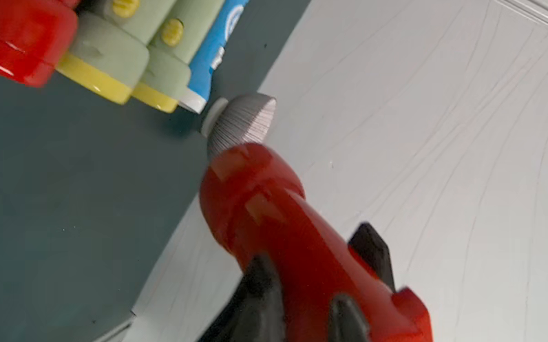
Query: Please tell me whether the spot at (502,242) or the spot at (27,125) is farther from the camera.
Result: The spot at (502,242).
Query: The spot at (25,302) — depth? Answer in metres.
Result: Roughly 0.41m.
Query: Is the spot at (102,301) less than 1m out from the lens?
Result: Yes.
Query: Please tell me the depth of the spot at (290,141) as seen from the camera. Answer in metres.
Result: Roughly 0.77m.
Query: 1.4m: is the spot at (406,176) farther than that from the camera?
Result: No.
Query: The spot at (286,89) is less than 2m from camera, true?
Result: Yes.
